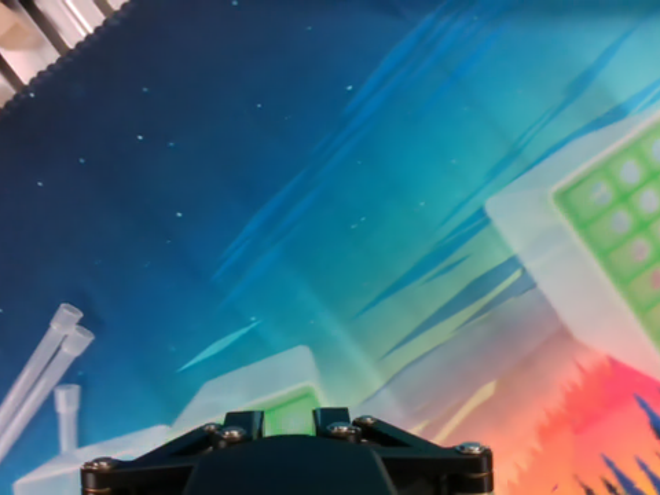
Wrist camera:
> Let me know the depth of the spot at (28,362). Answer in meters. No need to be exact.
0.42m
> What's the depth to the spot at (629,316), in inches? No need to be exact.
12in
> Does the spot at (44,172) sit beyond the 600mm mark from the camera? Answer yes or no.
no
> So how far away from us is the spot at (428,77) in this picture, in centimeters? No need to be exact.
43cm
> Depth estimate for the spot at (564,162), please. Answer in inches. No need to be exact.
17in
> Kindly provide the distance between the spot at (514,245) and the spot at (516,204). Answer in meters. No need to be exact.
0.03m
